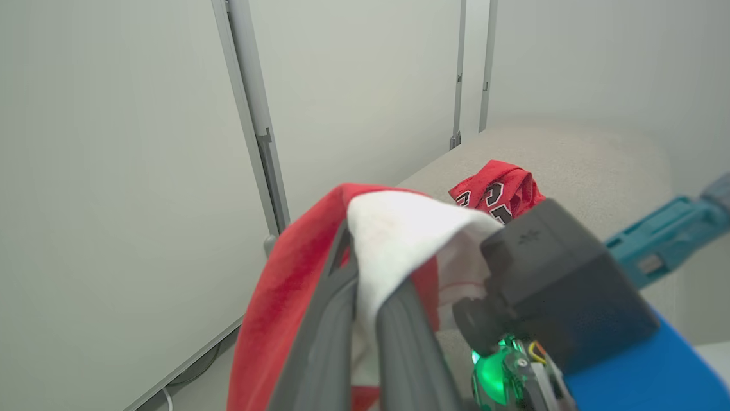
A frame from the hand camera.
<question>What's the distance from my viewpoint to the spot at (607, 69)? (Unit: millimeters)</question>
<answer>About 1064 mm.</answer>
<question>What's the depth of the spot at (364, 94) in this frame? (Unit: millimeters)</question>
<answer>About 952 mm.</answer>
<question>Which is farther out, the spot at (569, 119) or the spot at (424, 181)?</question>
<answer>The spot at (569, 119).</answer>
<question>Now find how far the spot at (622, 185) is from the spot at (607, 69). (Unit: millimeters)</question>
<answer>About 712 mm.</answer>
<question>Judge whether the spot at (199, 268) lies more than 380 mm away from the camera.</question>
<answer>Yes.</answer>
<question>What is the direct line distance between the spot at (199, 268) and the spot at (569, 119)? (Unit: millimeters)</question>
<answer>About 1282 mm.</answer>
